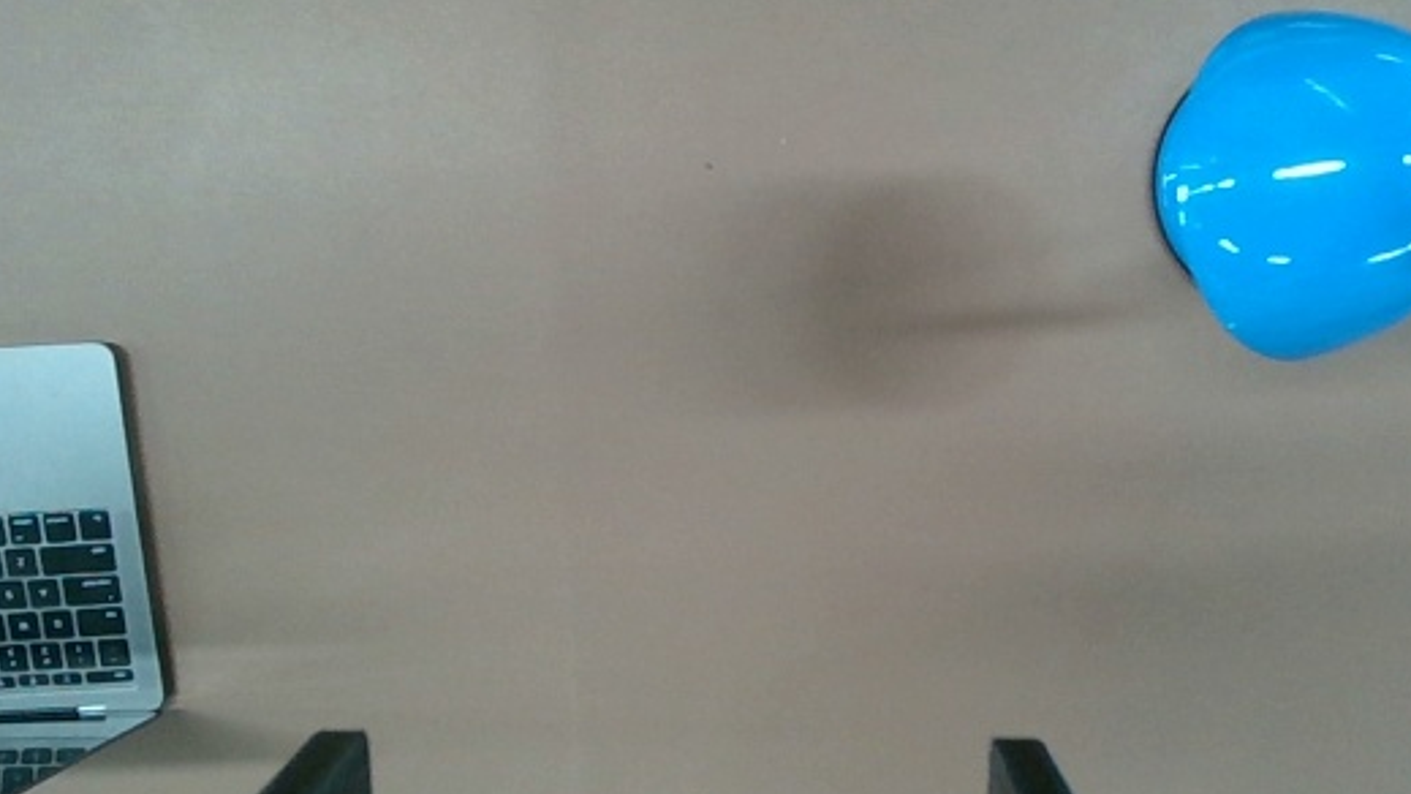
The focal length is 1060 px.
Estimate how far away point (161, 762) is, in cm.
60.5
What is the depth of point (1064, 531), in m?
0.597
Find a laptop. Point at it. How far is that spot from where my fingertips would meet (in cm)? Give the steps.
Where the fingertips would meet: pixel (690, 759), depth ≈ 16.4 cm
Laptop: pixel (25, 659), depth ≈ 58.6 cm
Forward = object depth − fingertip depth = 58.6 − 16.4 = 42.2 cm
Right of the fingertips ≈ -40.2 cm
Down from the fingertips ≈ 9.9 cm
Total distance = √(forward² + right² + down²) = √(42.2² + (-40.2)² + 9.9²) = 59.1 cm
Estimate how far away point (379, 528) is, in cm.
58.7
